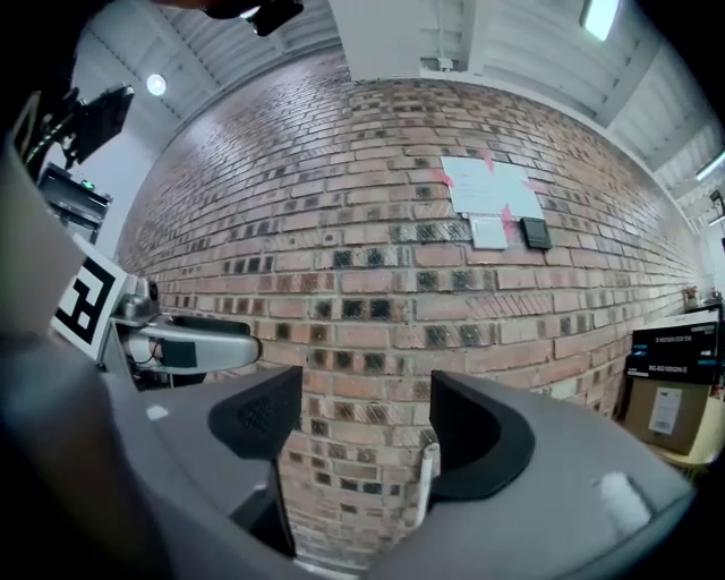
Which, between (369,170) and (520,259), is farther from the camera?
(369,170)

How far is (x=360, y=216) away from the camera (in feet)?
1.389

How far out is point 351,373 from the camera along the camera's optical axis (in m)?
0.357

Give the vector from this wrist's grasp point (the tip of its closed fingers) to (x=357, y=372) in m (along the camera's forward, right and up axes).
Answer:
(0.249, -0.008, -0.133)

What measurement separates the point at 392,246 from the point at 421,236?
0.246ft

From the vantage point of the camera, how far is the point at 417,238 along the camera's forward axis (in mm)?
387

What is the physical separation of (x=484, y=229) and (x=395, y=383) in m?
0.416

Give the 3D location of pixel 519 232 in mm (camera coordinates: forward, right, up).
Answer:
(342, 401, 142)

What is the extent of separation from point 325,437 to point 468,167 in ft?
2.725

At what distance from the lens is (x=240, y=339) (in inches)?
4.49

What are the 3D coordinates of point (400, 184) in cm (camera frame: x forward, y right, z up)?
(42.5, 10.0, 28.6)

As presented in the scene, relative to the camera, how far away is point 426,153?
1.414 ft

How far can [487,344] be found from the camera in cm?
31.7

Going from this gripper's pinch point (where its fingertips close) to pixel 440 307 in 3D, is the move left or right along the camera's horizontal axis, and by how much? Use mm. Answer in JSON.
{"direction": "right", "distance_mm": 171}

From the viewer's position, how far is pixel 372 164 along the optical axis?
45.4cm

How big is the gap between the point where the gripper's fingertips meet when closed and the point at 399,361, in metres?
0.274

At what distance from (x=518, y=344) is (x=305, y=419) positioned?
21.10 inches

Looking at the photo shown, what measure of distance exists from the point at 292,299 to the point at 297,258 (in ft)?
0.357

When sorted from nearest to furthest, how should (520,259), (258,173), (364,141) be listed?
1. (520,259)
2. (364,141)
3. (258,173)

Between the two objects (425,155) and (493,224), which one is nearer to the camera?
(493,224)

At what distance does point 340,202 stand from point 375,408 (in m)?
0.525

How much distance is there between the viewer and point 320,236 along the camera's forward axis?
435mm

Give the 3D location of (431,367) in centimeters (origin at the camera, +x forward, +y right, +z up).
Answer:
(33.1, 14.2, -16.9)

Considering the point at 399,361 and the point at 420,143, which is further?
the point at 420,143

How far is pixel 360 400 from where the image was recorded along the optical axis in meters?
0.342

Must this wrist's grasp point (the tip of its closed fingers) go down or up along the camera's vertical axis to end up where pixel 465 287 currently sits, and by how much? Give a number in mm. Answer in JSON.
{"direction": "up", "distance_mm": 54}

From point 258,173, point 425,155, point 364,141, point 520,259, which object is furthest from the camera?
point 258,173
